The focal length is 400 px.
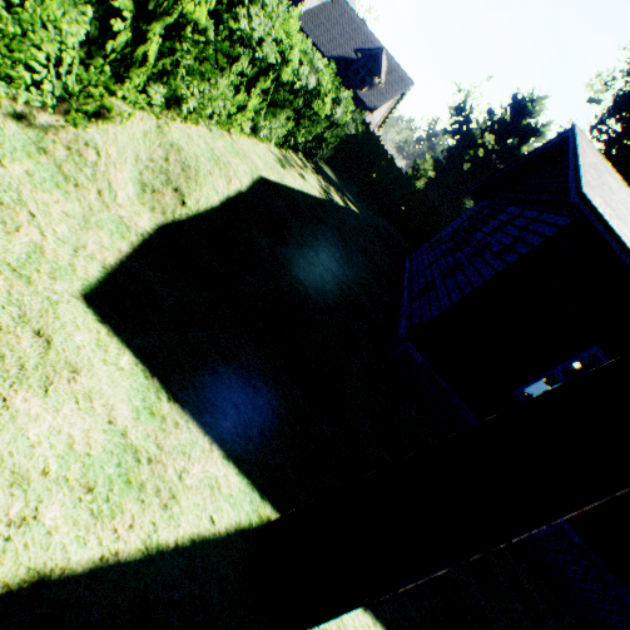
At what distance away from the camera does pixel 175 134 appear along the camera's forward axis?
6423 millimetres

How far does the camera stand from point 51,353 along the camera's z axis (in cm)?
319

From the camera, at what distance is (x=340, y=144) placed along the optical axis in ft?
61.6

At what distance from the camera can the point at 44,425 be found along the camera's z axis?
9.14 feet

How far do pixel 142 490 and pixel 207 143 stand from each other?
615 cm

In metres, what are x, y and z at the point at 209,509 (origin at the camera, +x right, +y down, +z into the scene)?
(-0.94, 1.73, 3.44)

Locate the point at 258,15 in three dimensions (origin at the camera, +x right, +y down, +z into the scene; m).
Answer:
(-0.87, -4.47, 6.10)

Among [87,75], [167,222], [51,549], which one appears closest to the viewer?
[51,549]

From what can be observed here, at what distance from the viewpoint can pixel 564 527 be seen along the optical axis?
8.54m

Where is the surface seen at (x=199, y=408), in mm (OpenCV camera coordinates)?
(-1229, 994, 4111)

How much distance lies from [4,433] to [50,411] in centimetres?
36

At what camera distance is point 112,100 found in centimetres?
532

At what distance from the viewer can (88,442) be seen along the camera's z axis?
296 cm

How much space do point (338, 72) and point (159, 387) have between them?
1493 inches

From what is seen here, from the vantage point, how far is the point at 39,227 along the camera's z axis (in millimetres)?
3975

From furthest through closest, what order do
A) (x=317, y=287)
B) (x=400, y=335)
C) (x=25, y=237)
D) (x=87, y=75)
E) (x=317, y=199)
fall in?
(x=317, y=199) → (x=400, y=335) → (x=317, y=287) → (x=87, y=75) → (x=25, y=237)

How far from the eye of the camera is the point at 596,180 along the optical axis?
7508 mm

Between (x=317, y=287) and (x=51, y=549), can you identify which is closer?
(x=51, y=549)

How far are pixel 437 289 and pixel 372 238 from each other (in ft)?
18.9

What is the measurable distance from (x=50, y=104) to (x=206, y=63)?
2.80m

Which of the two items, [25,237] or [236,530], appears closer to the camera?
[236,530]

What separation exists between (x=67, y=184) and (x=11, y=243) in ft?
5.00

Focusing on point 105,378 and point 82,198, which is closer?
point 105,378
